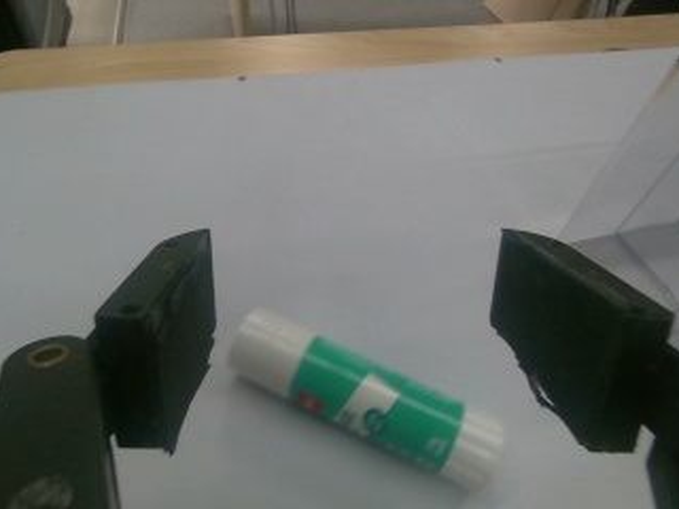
Need to know the nearer one: the green-and-white glue stick at [368, 412] or the surface at [389, 51].

the green-and-white glue stick at [368, 412]

Camera distance of the surface at [450, 213]? In cm, please.

approx. 25.2 cm

How far is the surface at [671, 183] beyond the surface at [506, 297] as seen from the camera? In cm, please.

approx. 6.7 cm

Please report the distance between the lens and the surface at [253, 344]. In cm, please.

approx. 16.4 cm

The surface at [355, 382] — depth? In cm, please.

approx. 15.7 cm

Tell me how far it is between the surface at [506, 297] and the green-and-white glue stick at [368, 412]. In cm, please.

approx. 7.2 cm

